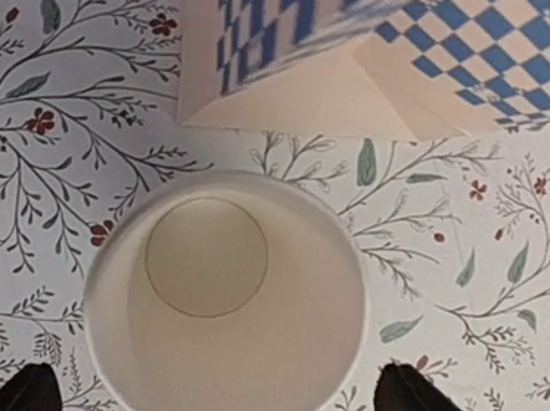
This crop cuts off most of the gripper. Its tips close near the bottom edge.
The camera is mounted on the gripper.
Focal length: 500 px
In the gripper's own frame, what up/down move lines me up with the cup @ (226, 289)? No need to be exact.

down 10 cm

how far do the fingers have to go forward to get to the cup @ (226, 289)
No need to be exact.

about 14 cm

